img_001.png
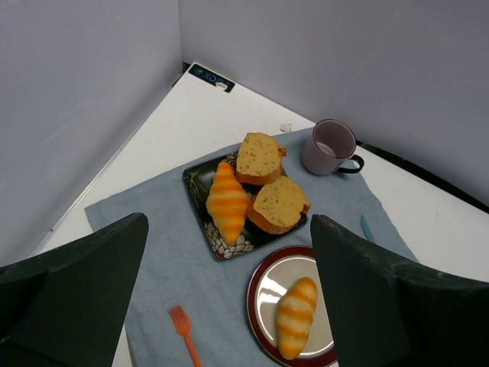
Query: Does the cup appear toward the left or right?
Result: Right
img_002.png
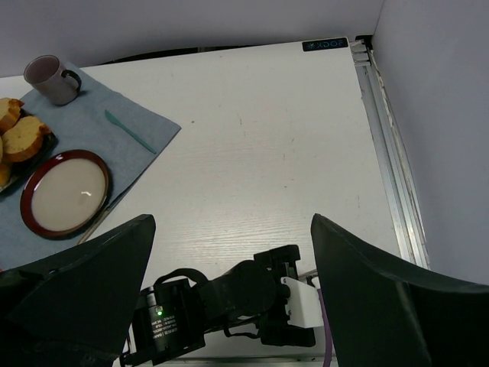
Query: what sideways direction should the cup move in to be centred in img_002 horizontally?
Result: Right
